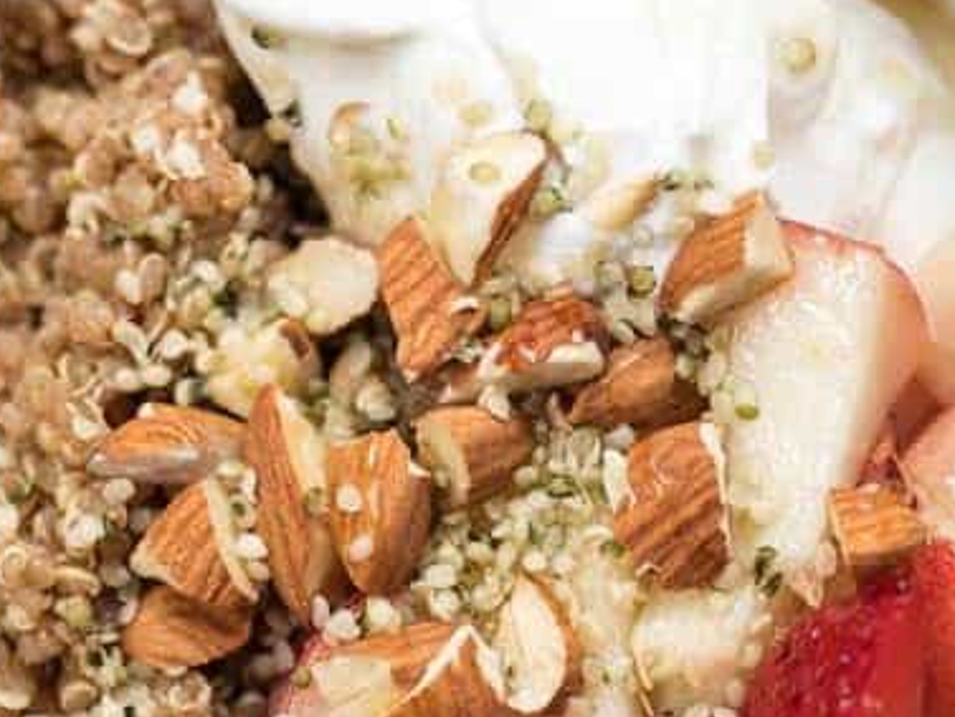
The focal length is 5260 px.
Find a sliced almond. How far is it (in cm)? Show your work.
Pixel: (292, 497)
Endpoints: (274, 388), (307, 614)
Apparent span = sqrt((307 - 274)^2 + (614 - 388)^2) = 228 px
Real span: about 2.1 cm
Depth = focal length * real span / apparent span = 5260 * 2.1 / 228 = 48.4 cm
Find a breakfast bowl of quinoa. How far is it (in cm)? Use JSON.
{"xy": [431, 431], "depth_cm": 49.3}
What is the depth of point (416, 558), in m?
0.497
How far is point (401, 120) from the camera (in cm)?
50.3
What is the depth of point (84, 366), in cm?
50.4
